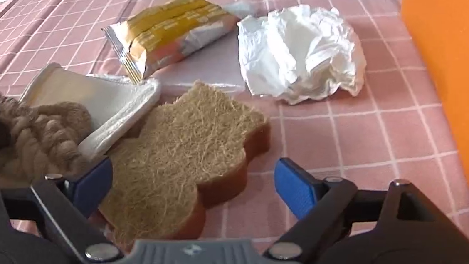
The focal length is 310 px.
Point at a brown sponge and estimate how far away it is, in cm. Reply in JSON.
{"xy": [193, 150], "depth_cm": 18.5}
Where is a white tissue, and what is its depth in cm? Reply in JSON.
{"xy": [297, 54], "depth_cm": 23.2}
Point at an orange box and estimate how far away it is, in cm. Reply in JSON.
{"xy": [457, 22], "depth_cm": 16.5}
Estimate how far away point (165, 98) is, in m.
0.270
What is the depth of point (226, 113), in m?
0.201
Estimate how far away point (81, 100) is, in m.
0.262
